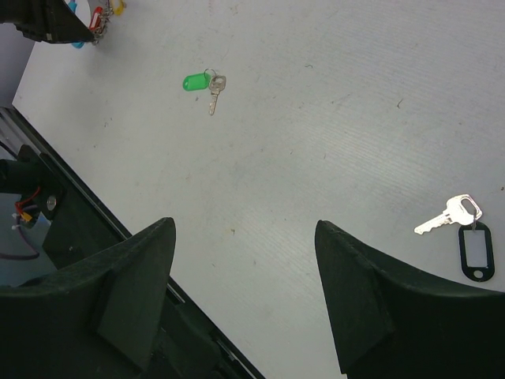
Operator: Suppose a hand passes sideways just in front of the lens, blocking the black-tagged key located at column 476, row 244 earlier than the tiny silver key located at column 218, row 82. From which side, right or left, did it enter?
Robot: Right
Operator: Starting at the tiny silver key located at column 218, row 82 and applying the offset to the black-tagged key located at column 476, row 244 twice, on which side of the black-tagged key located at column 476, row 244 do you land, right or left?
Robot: Right
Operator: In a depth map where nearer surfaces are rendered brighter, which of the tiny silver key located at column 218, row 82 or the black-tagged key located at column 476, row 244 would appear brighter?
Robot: The black-tagged key
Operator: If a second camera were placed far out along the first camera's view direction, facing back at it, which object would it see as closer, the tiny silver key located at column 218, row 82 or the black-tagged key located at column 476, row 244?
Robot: The tiny silver key
